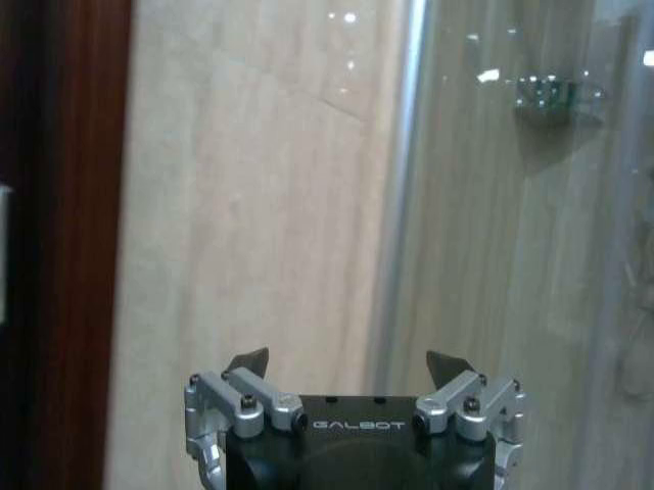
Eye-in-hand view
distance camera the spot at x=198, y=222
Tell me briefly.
Estimated at 491 mm.
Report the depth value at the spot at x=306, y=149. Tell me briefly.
602 mm, roughly.
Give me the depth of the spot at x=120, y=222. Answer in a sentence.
It's roughly 408 mm from the lens.
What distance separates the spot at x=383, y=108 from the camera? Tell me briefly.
About 722 mm from the camera.
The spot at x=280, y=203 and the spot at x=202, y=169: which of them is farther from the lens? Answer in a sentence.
The farther one is the spot at x=280, y=203.
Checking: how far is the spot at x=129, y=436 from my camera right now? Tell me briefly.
Around 464 mm.
